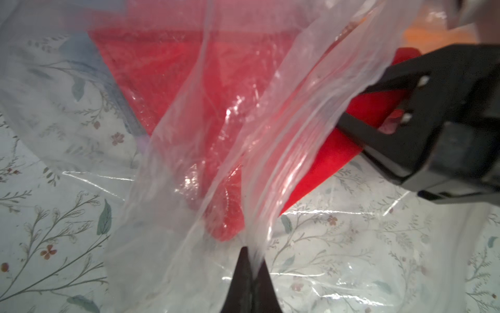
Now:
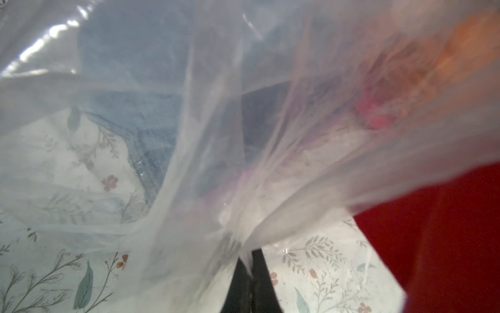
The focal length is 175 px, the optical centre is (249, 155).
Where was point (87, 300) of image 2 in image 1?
[108, 227]
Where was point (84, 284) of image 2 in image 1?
[104, 215]
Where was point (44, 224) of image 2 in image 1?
[61, 172]
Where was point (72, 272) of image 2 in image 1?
[92, 208]
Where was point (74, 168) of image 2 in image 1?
[83, 127]
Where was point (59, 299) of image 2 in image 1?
[83, 228]
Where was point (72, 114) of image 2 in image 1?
[75, 84]
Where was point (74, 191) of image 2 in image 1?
[86, 146]
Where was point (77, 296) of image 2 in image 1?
[99, 225]
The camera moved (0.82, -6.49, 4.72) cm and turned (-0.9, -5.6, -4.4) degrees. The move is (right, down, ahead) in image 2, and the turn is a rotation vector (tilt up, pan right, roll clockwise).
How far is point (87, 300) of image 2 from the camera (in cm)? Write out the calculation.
Same point in image 1: (108, 227)
Lens distortion: small, but non-square pixels can throw off triangulation
Estimated depth ≈ 16.0 cm
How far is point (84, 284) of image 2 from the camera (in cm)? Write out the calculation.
Same point in image 1: (104, 215)
Lens distortion: small, but non-square pixels can throw off triangulation
Estimated depth ≈ 16.3 cm
